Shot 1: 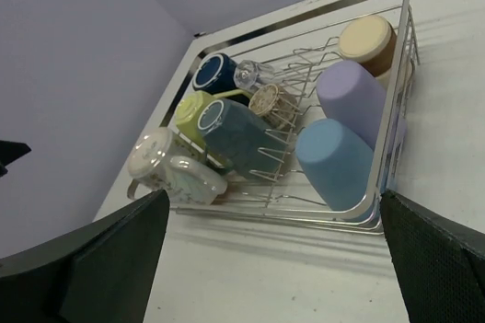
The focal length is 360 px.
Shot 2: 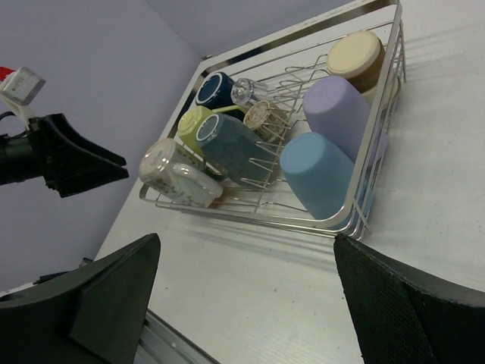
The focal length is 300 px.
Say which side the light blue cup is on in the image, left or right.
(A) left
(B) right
B
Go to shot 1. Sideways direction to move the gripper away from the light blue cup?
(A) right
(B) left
B
